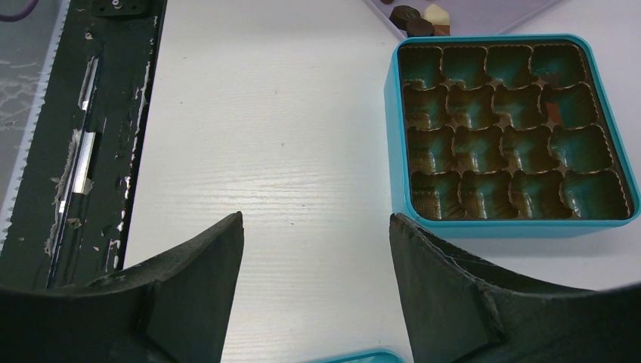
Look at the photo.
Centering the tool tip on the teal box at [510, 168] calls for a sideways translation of seventeen centimetres right.
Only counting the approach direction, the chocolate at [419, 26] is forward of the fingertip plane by twenty-eight centimetres.
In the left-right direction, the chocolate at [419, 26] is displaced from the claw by eleven centimetres right.
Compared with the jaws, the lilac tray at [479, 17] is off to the right.
